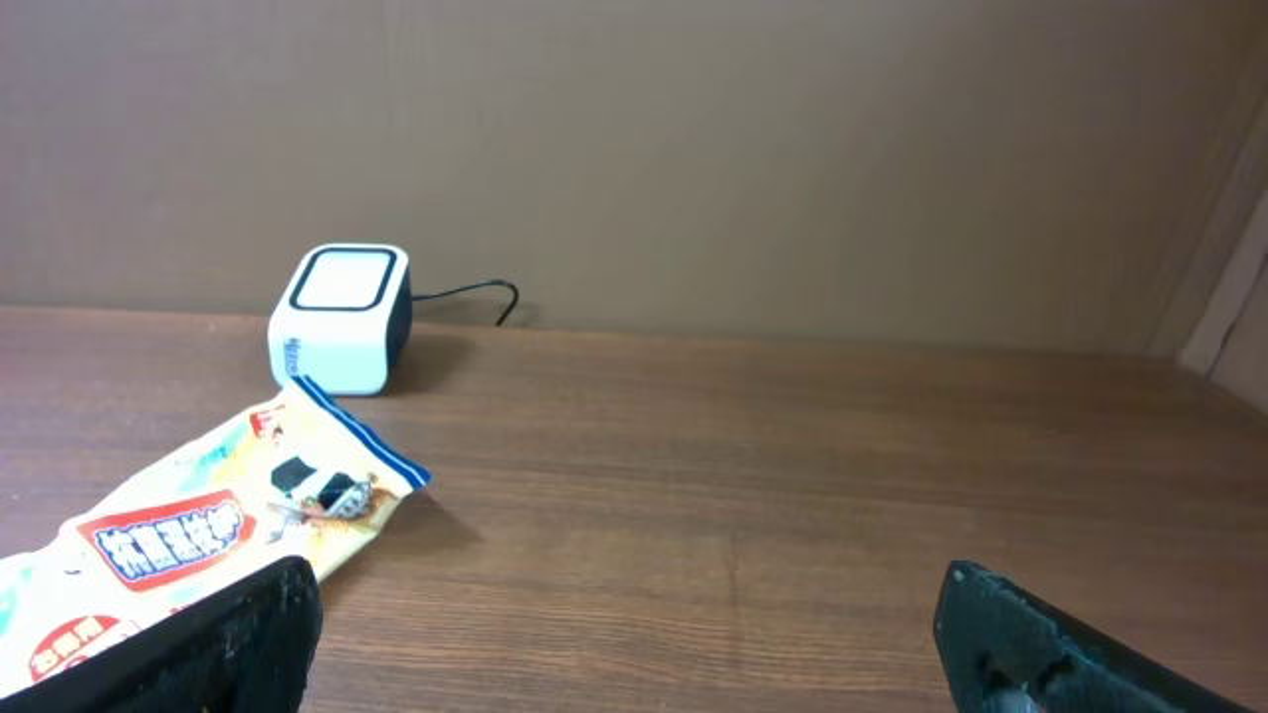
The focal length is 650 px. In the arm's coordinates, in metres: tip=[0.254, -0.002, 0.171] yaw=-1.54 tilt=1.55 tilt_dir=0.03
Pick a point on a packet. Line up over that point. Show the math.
Packet: pixel (288, 484)
Where the gripper would land: below the image
Offset right in the image ≈ -0.174 m
Offset up in the image ≈ 0.202 m
Image right, in the arm's axes = (cos(yaw), sin(yaw)) = (cos(-1.54), sin(-1.54)) = (0.031, -1.000)
Image up, in the arm's axes = (-sin(yaw), cos(yaw)) = (1.000, 0.031)
Move = offset right × image right + offset up × image up = -0.174 × (0.031, -1.000) + 0.202 × (1.000, 0.031) = (0.197, 0.180) m
Target = tip + move = (0.254, -0.002) + (0.197, 0.180) = (0.451, 0.178) m
Length of the move = √(0.197² + 0.180²) = 0.267 m
Lined up already (within 0.02 m)? 0.267 ≥ 0.02, so no
